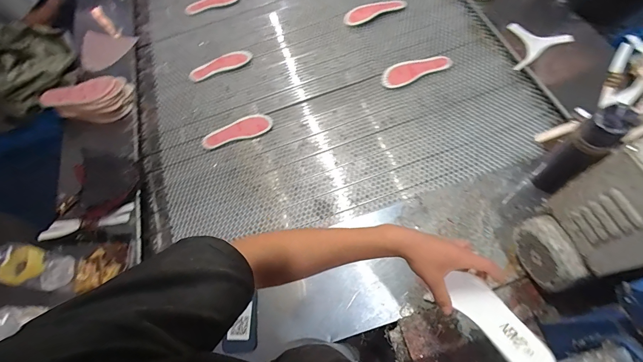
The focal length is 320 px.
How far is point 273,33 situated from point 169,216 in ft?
2.354

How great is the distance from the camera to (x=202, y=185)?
933 mm

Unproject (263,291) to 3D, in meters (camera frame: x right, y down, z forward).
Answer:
(-0.133, 0.250, 0.716)

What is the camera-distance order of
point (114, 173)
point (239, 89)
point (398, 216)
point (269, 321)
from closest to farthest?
point (269, 321) → point (398, 216) → point (114, 173) → point (239, 89)

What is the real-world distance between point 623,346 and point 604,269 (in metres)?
0.134

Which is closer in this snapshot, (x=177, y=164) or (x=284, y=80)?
(x=177, y=164)

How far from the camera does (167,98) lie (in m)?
1.063

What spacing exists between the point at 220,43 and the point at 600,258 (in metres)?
1.193

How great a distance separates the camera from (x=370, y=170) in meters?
0.892

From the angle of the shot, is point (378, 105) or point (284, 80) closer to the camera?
point (378, 105)

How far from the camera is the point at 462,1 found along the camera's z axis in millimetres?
1086

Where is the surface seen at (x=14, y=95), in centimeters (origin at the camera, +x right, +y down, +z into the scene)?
(-89.4, -25.0, 92.0)

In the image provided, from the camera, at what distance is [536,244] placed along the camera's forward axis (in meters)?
0.598

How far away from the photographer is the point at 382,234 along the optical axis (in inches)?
18.18

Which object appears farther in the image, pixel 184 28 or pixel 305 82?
pixel 184 28

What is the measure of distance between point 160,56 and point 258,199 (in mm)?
664

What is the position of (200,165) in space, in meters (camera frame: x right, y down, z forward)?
(-0.367, -0.046, 0.959)

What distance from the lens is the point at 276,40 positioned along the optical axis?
1130 mm

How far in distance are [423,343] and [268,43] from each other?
1.031 meters

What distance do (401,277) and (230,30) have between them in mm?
1002

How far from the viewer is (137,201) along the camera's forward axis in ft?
2.899

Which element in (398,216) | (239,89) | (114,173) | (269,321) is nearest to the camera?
(269,321)

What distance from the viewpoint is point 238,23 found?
114.4 centimetres
